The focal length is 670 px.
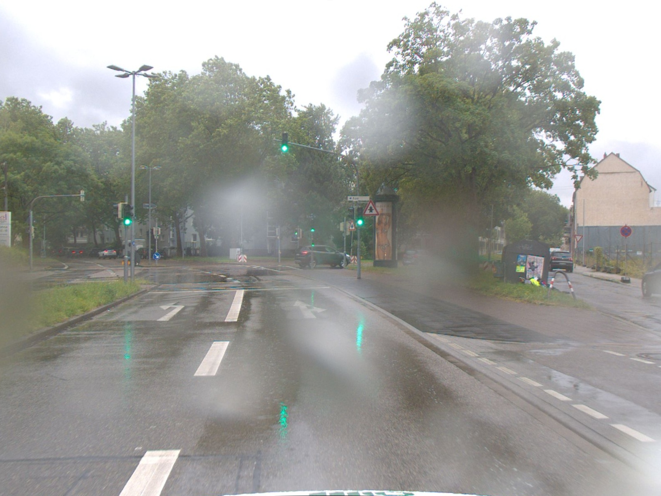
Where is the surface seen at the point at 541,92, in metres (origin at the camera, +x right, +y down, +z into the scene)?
(8.35, -5.88, 26.45)

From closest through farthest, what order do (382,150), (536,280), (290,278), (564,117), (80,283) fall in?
(80,283), (536,280), (564,117), (382,150), (290,278)

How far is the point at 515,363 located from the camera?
28.7 ft

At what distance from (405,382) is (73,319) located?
350 inches

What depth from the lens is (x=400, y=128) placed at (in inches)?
1125

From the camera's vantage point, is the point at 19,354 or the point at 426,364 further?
the point at 19,354

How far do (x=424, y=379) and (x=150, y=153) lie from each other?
63754 mm

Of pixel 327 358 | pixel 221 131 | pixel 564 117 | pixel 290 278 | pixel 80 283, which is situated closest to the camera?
pixel 327 358

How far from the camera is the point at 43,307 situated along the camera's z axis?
46.1 ft

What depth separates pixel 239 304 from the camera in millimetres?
18152

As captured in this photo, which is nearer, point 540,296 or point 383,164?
point 540,296

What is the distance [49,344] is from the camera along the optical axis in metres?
12.6

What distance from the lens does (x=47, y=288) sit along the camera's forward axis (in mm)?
18582

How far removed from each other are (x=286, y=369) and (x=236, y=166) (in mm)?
60529

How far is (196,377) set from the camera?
7898 millimetres

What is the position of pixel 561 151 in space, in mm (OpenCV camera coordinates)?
(10213, -4082, 29521)

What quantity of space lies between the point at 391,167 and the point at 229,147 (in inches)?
1338

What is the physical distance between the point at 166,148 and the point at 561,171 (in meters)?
43.5

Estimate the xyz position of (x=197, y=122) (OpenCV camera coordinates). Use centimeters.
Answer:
(-1323, -1186, 6619)

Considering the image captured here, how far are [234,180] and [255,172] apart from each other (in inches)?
194

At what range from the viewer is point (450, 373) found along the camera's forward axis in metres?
8.15

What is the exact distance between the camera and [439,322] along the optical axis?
1342cm

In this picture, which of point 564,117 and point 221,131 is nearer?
point 564,117
